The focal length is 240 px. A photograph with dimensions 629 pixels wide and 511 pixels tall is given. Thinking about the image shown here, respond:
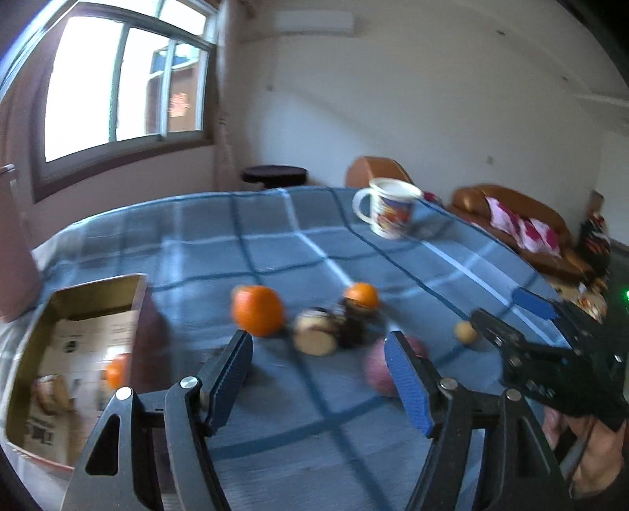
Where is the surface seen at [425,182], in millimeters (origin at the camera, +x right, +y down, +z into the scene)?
(1183, -969, 2324)

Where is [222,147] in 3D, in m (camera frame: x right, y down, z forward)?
(-0.933, -1.231, 2.050)

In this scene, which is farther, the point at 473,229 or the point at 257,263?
the point at 473,229

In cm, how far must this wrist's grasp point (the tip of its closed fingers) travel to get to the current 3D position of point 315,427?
7.7

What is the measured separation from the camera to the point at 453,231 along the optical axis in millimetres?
411

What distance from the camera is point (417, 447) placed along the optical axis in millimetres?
128

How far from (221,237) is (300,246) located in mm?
129

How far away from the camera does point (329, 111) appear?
6.763 ft

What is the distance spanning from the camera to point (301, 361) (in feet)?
0.646

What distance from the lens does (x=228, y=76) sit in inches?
65.18

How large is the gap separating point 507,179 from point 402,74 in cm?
172.5

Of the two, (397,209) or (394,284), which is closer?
(394,284)

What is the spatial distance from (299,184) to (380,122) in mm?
1083

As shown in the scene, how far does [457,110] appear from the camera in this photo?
182.7 cm

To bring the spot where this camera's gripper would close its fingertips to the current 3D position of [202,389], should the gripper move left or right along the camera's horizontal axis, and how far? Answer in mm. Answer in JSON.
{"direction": "left", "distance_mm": 40}

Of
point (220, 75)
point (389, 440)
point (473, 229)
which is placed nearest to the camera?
point (389, 440)

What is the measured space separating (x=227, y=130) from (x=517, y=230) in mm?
3038

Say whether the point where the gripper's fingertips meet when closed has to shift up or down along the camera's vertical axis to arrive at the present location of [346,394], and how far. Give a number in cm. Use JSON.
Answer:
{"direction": "down", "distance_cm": 6.2}

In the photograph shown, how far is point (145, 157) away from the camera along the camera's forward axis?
115.0cm

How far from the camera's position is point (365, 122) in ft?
6.819

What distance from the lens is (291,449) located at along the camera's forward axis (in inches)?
5.07

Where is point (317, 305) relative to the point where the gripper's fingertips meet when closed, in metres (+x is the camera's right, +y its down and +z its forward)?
(0.001, 0.002, 0.131)

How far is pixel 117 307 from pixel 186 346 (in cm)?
11.0

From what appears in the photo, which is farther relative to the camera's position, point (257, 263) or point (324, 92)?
point (324, 92)

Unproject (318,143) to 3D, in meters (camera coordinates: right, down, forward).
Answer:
(0.021, -1.315, 2.255)

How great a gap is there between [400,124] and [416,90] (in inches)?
17.63

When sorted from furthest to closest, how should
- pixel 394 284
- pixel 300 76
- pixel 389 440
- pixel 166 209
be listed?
pixel 300 76 > pixel 166 209 > pixel 394 284 > pixel 389 440
